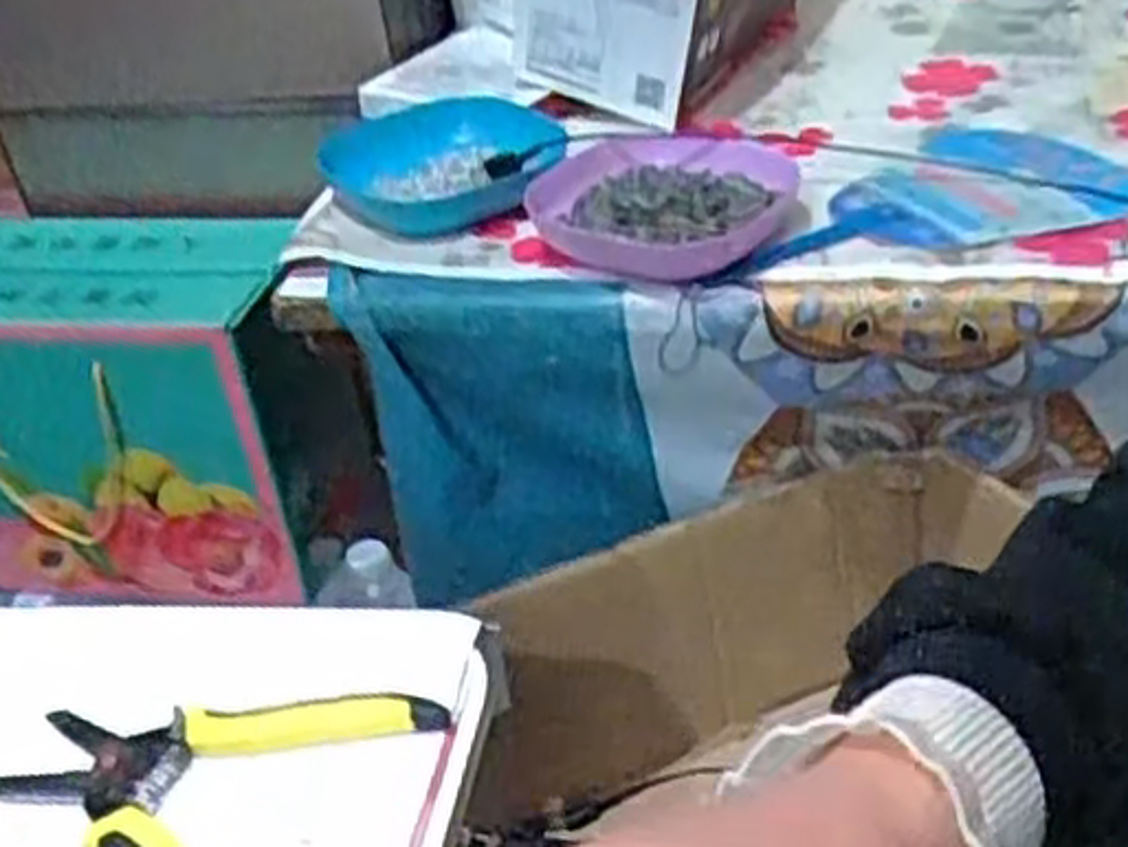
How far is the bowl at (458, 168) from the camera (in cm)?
88.1
